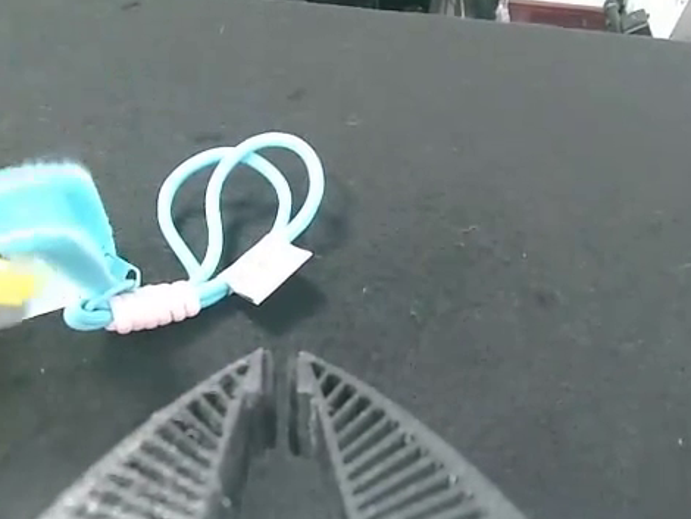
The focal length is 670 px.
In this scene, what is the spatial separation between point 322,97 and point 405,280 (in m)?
0.11

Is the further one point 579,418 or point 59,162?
point 59,162

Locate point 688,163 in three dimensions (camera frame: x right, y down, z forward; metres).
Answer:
(0.151, -0.042, 0.299)

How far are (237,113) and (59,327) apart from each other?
0.430 feet

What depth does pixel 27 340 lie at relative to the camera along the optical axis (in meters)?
0.24

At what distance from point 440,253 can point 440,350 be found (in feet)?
0.14

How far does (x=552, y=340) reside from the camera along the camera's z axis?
242 millimetres

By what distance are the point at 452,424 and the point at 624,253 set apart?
104 mm

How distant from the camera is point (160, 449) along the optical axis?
0.340 feet

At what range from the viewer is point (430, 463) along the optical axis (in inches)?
4.06

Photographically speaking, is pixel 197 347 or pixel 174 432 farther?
pixel 197 347

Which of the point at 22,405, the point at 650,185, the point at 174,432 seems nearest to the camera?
the point at 174,432

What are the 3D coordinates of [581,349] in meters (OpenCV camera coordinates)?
(0.084, 0.032, 0.239)

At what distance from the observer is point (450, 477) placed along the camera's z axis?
0.10 meters

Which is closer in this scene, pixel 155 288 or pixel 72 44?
pixel 155 288

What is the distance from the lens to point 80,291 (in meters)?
0.20

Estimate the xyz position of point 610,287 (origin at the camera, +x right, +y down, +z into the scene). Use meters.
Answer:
(0.101, 0.011, 0.257)

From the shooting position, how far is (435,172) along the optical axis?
0.29m

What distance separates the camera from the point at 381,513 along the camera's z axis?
9.5 centimetres

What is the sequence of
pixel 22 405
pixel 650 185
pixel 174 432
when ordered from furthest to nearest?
pixel 650 185, pixel 22 405, pixel 174 432

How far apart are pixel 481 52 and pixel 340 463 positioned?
288mm

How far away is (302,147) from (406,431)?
0.19 m

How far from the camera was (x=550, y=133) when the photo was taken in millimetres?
310
